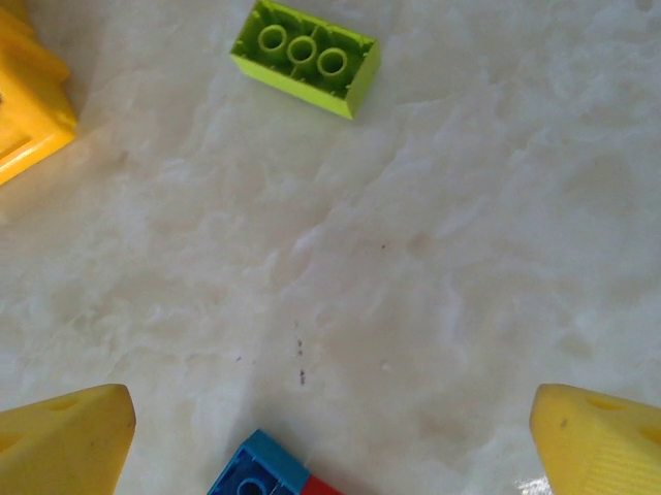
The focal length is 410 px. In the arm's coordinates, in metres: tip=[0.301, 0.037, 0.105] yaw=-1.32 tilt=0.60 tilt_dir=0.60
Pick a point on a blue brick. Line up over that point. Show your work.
Blue brick: at (259, 476)
Going straight down, the gripper lands at: (378, 349)
Offset right in the picture ~ -0.050 m
Offset up in the picture ~ -0.053 m
Picture right, in the arm's axes = (cos(yaw), sin(yaw)) = (cos(-1.32), sin(-1.32)) = (0.248, -0.969)
Picture up, in the arm's axes = (-sin(yaw), cos(yaw)) = (0.969, 0.248)
Move = offset right * picture right + offset up * picture up = -0.050 * (0.248, -0.969) + (-0.053) * (0.969, 0.248) = (-0.064, 0.035) m
Goal = tip + move = (0.301, 0.037) + (-0.064, 0.035) = (0.237, 0.072) m
Length of the move = sqrt((-0.064)**2 + 0.035**2) = 0.073 m
Lined up to begin with (within 0.02 m)? 0.073 >= 0.02, so no
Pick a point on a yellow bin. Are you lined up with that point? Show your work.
Yellow bin: at (27, 102)
Going straight down, the gripper lands at: (378, 349)
Offset right in the picture ~ -0.156 m
Offset up in the picture ~ 0.114 m
Picture right, in the arm's axes = (cos(yaw), sin(yaw)) = (cos(-1.32), sin(-1.32)) = (0.248, -0.969)
Picture up, in the arm's axes = (-sin(yaw), cos(yaw)) = (0.969, 0.248)
Move = offset right * picture right + offset up * picture up = -0.156 * (0.248, -0.969) + 0.114 * (0.969, 0.248) = (0.072, 0.179) m
Goal = tip + move = (0.301, 0.037) + (0.072, 0.179) = (0.373, 0.216) m
Length of the move = sqrt(0.072**2 + 0.179**2) = 0.193 m
Lined up (within 0.02 m)? 0.193 >= 0.02, so no
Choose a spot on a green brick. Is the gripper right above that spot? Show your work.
Green brick: at (306, 56)
Going straight down, the gripper lands at: (378, 349)
Offset right in the picture ~ -0.031 m
Offset up in the picture ~ 0.139 m
Picture right, in the arm's axes = (cos(yaw), sin(yaw)) = (cos(-1.32), sin(-1.32)) = (0.248, -0.969)
Picture up, in the arm's axes = (-sin(yaw), cos(yaw)) = (0.969, 0.248)
Move = offset right * picture right + offset up * picture up = -0.031 * (0.248, -0.969) + 0.139 * (0.969, 0.248) = (0.127, 0.065) m
Goal = tip + move = (0.301, 0.037) + (0.127, 0.065) = (0.428, 0.102) m
Length of the move = sqrt(0.127**2 + 0.065**2) = 0.143 m
Lined up (within 0.02 m)? 0.143 >= 0.02, so no
